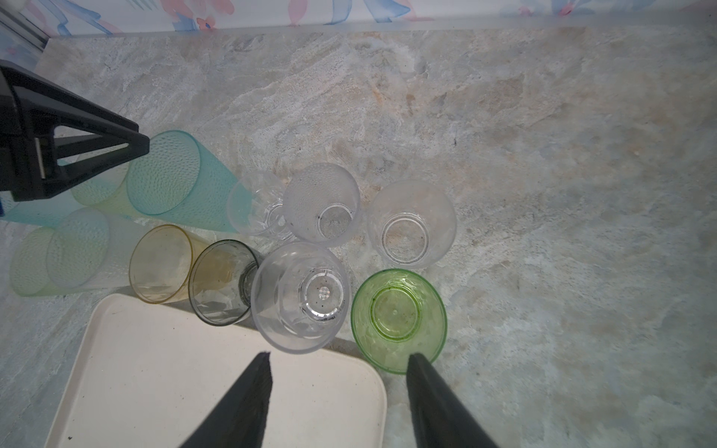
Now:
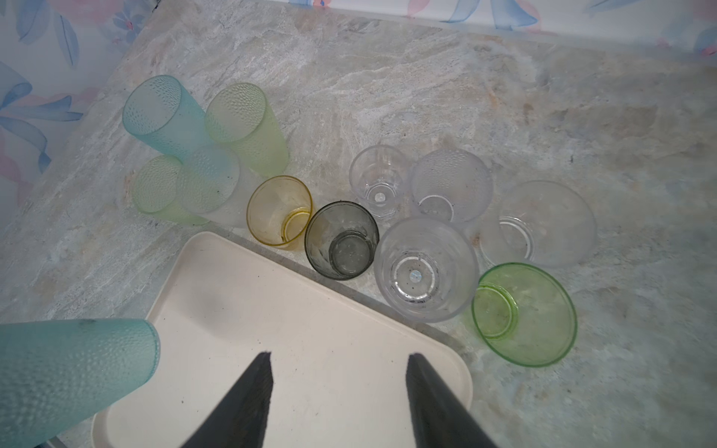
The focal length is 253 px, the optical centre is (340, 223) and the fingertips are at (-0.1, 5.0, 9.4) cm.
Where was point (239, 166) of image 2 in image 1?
[109, 227]
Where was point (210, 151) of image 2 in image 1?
[79, 217]
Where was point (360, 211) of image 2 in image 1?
[242, 246]
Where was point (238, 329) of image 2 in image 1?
[161, 389]
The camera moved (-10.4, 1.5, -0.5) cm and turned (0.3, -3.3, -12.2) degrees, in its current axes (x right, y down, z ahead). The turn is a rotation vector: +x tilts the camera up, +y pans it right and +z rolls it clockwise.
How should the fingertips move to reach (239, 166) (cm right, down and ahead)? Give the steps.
Same point in image 1: (109, 227)
Lens distortion: small
With the camera's turn undone = (109, 227) rotated by (-0.3, 3.3, 12.2) degrees = (138, 183)
Parallax in x = 138 - 239 = -101 px
Pixels from centre = 138 - 340 = -202 px
Depth = (focal length * move right - pixels from centre * move ahead) / parallax = (253 * (-10.4) - (-202) * (-0.5)) / (-101) = (-2631.2 - 101) / (-101) = -2732.2 / (-101) = 27.1 cm
Right of the camera ~ -10.7 cm
Down from the camera ~ -5.7 cm
From the fingertips = (right, down, depth) - fingertips = (-10.7, -5.7, 27.1) - (-0.1, 5.0, 9.4) = (-10.6, -10.7, 17.7) cm
If I closed now, would that point be between the fingertips? no
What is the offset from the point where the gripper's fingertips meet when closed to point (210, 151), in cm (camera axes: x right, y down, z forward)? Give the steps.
Same point in image 1: (79, 217)
Lens distortion: small
With the camera's turn undone = (79, 217) rotated by (-0.3, 3.3, 12.2) degrees = (114, 168)
Parallax in x = 114 - 210 = -96 px
Pixels from centre = 114 - 340 = -226 px
Depth = (focal length * move right - pixels from centre * move ahead) / parallax = (253 * (-10.4) - (-226) * (-0.5)) / (-96) = (-2631.2 - 113) / (-96) = -2744.2 / (-96) = 28.6 cm
Right of the camera ~ -14.7 cm
Down from the camera ~ -7.6 cm
From the fingertips = (right, down, depth) - fingertips = (-14.7, -7.6, 28.6) - (-0.1, 5.0, 9.4) = (-14.6, -12.6, 19.2) cm
If I closed now, would that point be between the fingertips? no
